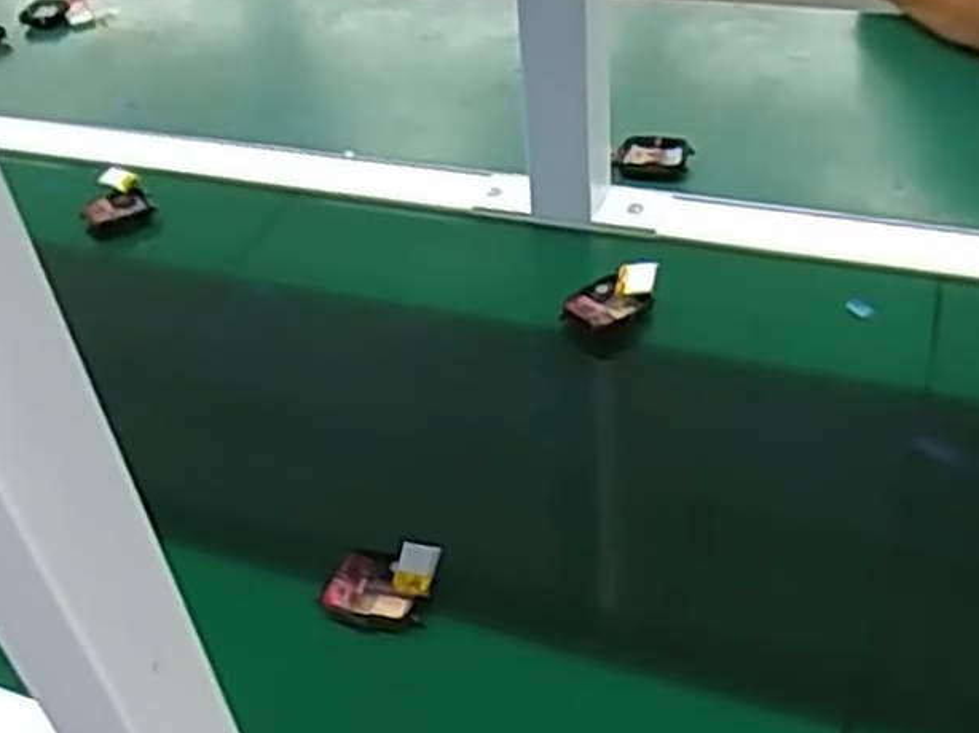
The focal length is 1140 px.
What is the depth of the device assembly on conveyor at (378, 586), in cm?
49.4
